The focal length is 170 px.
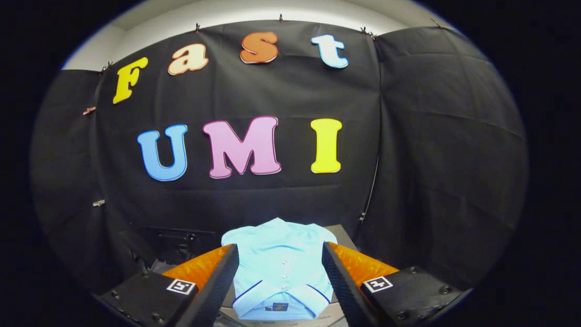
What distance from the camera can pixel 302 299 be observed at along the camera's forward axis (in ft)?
0.622

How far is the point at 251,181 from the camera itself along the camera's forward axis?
2.744 ft

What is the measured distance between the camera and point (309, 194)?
0.884m

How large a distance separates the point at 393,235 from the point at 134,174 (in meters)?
1.558

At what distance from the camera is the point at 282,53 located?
2.298 ft

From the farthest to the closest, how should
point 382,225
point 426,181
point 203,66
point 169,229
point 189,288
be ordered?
point 382,225 > point 203,66 > point 426,181 > point 169,229 > point 189,288

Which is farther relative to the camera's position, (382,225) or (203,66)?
(382,225)

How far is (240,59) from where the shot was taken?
2.252ft

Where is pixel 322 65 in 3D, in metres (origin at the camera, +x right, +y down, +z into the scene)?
(0.169, -0.580, 0.737)

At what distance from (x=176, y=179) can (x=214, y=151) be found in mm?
288

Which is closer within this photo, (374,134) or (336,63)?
(336,63)

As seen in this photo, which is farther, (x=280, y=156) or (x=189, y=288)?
(x=280, y=156)

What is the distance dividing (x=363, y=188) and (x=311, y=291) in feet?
2.732

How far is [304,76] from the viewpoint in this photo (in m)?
0.746

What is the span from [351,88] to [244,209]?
3.028 ft

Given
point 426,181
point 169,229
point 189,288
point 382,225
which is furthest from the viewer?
point 382,225

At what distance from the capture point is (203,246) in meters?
0.515

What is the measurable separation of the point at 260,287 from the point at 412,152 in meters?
0.833

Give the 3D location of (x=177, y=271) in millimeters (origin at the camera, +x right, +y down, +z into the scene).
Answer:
(-75, 82, 74)

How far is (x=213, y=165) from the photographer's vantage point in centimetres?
79.4

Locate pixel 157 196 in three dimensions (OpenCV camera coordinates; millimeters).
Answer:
(-762, 203, 759)

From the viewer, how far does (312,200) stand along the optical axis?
89.4 cm

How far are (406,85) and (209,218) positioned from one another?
1314 mm
